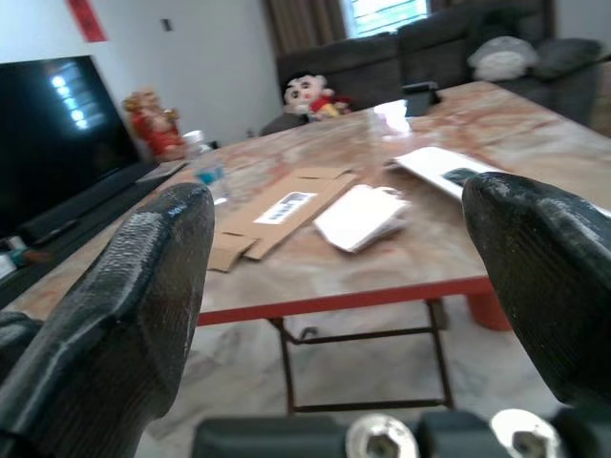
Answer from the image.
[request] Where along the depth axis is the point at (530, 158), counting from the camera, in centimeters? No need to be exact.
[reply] Roughly 49 centimeters
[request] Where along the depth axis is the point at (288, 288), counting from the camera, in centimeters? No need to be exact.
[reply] Roughly 38 centimeters
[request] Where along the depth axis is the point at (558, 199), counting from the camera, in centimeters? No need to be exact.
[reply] Roughly 7 centimeters
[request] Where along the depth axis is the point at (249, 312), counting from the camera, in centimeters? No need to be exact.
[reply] Roughly 37 centimeters
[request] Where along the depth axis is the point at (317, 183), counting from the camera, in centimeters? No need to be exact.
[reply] Roughly 61 centimeters
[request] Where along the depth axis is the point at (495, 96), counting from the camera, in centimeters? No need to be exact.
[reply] Roughly 80 centimeters
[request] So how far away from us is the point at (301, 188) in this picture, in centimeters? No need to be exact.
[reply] Roughly 61 centimeters
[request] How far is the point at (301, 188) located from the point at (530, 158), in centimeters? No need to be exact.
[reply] Roughly 32 centimeters
